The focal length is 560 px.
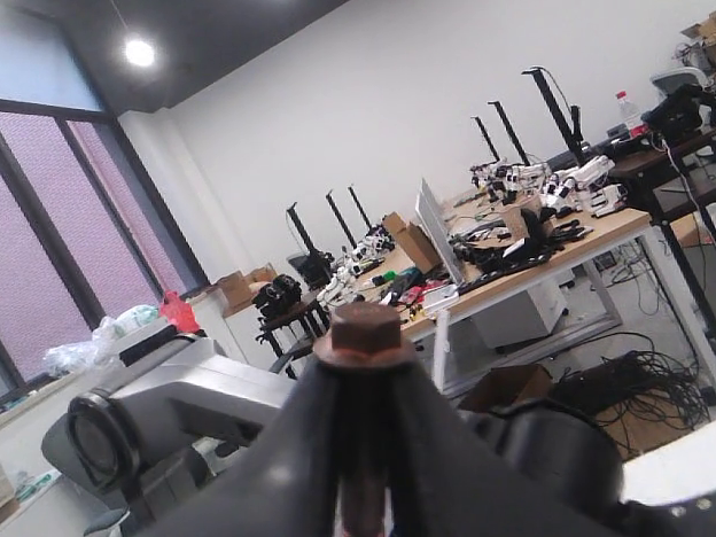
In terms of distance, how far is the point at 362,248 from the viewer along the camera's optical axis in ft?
10.645

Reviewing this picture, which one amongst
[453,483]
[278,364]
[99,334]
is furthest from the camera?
[99,334]

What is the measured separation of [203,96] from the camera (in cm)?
525.8

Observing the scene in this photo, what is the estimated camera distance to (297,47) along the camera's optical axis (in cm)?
494.5

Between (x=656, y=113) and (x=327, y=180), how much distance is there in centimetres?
353.1

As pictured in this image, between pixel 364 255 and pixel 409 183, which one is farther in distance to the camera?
pixel 409 183

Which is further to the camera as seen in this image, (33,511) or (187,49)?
(187,49)

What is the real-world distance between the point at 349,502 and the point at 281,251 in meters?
5.280

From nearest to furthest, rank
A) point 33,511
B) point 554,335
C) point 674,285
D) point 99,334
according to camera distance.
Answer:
point 674,285, point 33,511, point 554,335, point 99,334

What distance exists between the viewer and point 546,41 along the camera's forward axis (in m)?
4.426

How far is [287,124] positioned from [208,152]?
85.1 cm

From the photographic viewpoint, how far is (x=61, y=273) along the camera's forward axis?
11.516ft

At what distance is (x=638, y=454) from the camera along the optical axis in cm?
172.4

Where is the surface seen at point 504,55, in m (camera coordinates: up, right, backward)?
(1.745, 1.200, -4.524)

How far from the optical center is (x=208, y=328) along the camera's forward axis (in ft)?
15.086

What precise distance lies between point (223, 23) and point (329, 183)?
5.469 ft

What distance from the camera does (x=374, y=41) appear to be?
477.4 cm

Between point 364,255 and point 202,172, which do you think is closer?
point 364,255

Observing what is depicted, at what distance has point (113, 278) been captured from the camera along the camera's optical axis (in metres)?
3.946

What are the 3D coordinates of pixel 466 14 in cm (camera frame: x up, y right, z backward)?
(209.4, 89.3, -453.4)

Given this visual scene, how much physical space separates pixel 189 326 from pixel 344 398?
11.443 feet

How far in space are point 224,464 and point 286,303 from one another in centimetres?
76.7

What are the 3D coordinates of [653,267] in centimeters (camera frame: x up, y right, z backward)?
(0.3, 94.0, -179.3)
